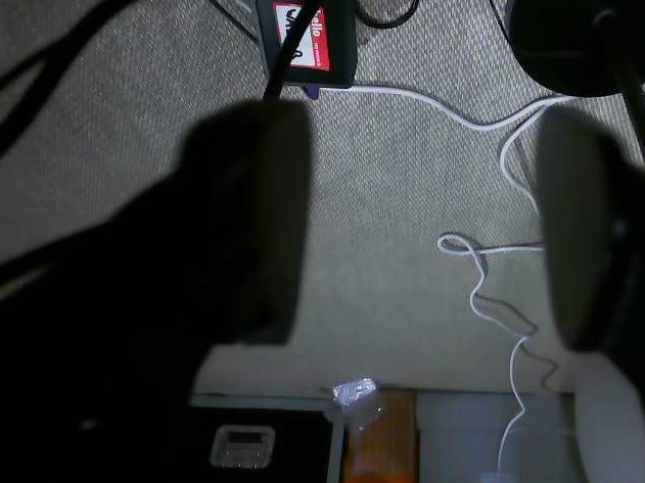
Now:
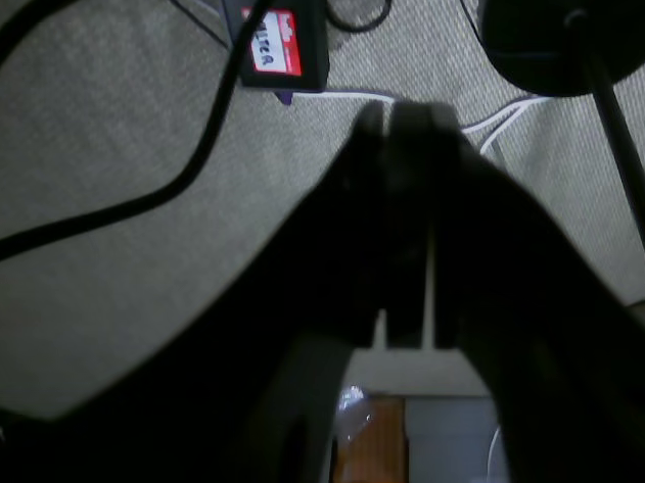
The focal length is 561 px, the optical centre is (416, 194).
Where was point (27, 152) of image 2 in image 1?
[53, 140]
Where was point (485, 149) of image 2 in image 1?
[508, 147]
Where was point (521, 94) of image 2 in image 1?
[546, 92]
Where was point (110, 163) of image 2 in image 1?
[135, 153]
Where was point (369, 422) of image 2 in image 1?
[381, 414]
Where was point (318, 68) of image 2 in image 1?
[346, 64]
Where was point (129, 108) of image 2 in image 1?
[155, 99]
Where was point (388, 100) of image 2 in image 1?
[412, 96]
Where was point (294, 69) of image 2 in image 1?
[323, 64]
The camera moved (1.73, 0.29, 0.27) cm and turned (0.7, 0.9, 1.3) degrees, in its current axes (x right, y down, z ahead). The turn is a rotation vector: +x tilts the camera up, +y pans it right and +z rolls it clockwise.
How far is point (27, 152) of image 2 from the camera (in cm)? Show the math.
In image 1: (53, 140)
Lens distortion: small
Corrected for the turn = (53, 140) rotated by (-0.7, -0.9, -1.3) degrees = (40, 155)
Disparity in x = 40 - 27 = 13 px
Pixels from centre = 40 - 416 = -376 px
Depth = (focal length × move right - pixels from centre × move ahead) / disparity = (561 × 1.73 - (-376) × 0.27) / 13 = (970.53 - (-101.52)) / 13 = 1072.05 / 13 = 82.5 cm
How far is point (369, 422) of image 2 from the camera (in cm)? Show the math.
In image 1: (381, 414)
Lens distortion: small
Corrected for the turn = (381, 414) rotated by (-0.7, -0.9, -1.3) degrees = (377, 423)
Disparity in x = 377 - 369 = 8 px, too small to triangulate
Depth by eye ≈ 154.1 cm
